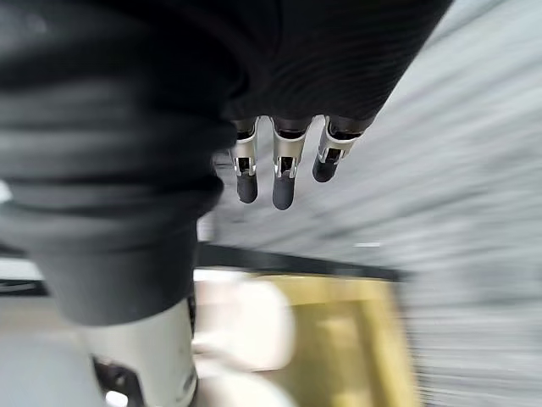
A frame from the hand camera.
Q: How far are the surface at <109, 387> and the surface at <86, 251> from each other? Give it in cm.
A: ~4.0 cm.
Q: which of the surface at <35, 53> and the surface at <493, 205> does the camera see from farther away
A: The surface at <493, 205>.
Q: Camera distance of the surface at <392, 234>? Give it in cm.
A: ~64.2 cm.
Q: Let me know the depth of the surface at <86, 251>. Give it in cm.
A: ~4.7 cm.
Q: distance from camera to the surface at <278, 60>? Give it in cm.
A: ~5.1 cm.
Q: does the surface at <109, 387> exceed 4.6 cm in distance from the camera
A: Yes.
